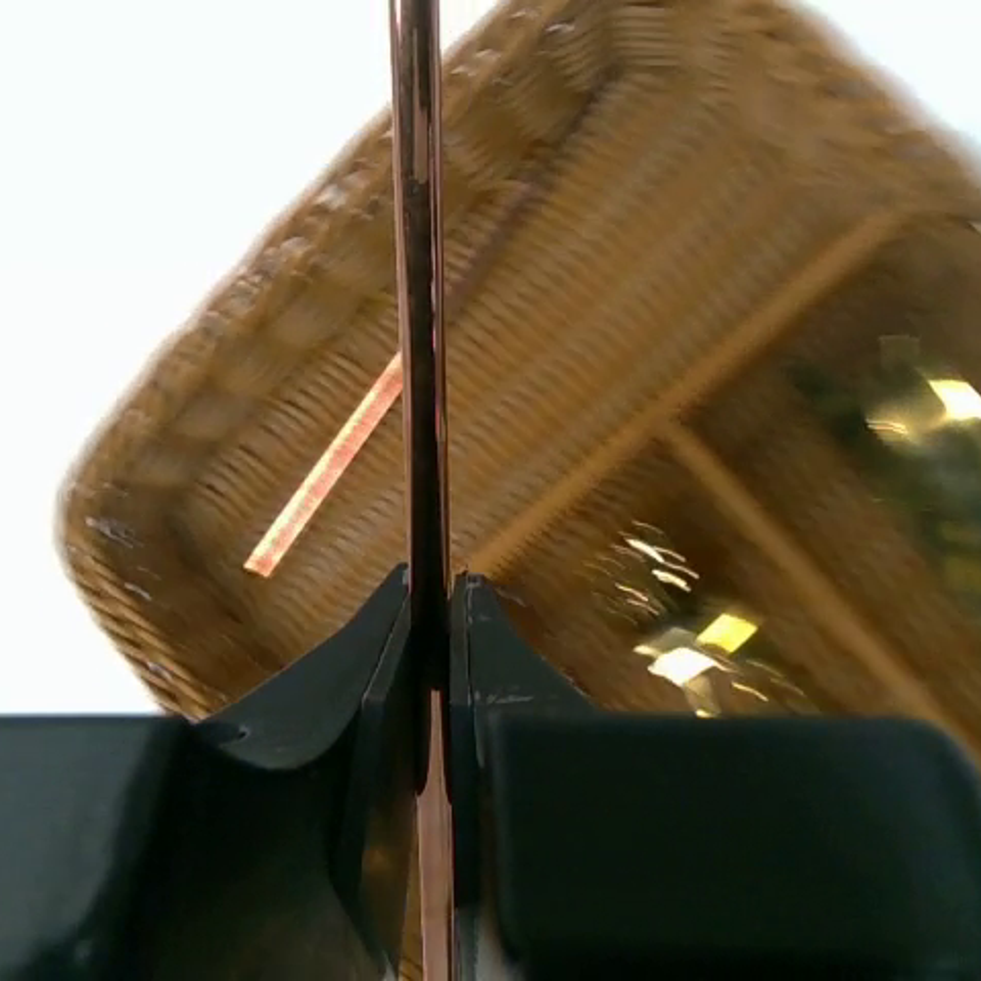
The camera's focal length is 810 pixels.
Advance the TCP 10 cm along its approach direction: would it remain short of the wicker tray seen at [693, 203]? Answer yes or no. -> Yes.
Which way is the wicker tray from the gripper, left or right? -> Right.
